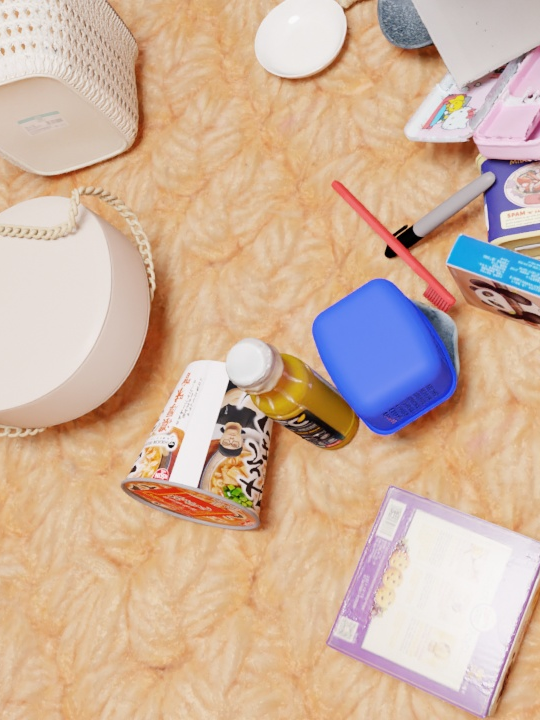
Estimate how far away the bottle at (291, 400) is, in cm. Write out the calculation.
Opposite edges: (232, 346), (349, 442)
True size ≈ 12.6 cm
Size in pixels = √((349 - 232)² + (442 - 346)²) = 151 px
Focal length ≈ 920 px
Distance from the camera = focal length · true size / size in pixels = 920 · 12.6 / 151 = 76.8 cm
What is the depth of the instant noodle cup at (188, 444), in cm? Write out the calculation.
Opposite edges: (223, 362), (146, 504)
True size ≈ 14.4 cm
Size in pixels = √((223 - 146)² + (504 - 362)²) = 162 px
Distance from the camera = focal length · true size / size in pixels = 920 · 14.4 / 162 = 81.8 cm
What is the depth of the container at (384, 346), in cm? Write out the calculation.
Opposite edges: (347, 295), (424, 415)
True size ≈ 11.9 cm
Size in pixels = √((424 - 347)² + (415 - 295)²) = 143 px
Distance from the camera = focal length · true size / size in pixels = 920 · 11.9 / 143 = 76.6 cm
